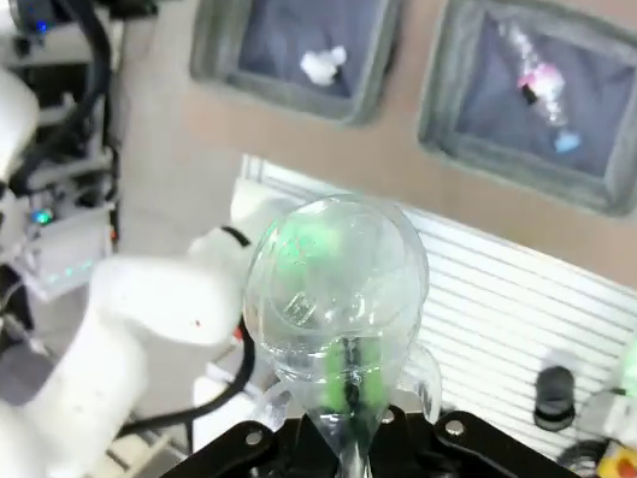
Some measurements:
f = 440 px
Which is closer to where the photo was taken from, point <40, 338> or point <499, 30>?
Point <499, 30>

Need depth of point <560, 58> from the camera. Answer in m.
0.46 m

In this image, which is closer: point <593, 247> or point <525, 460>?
Point <525, 460>

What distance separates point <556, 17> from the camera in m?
0.43 m

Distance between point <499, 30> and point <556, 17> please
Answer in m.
0.08 m

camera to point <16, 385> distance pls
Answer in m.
2.83 m

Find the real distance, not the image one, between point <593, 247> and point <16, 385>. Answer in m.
3.83 m

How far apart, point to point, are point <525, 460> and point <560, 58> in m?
0.53 m

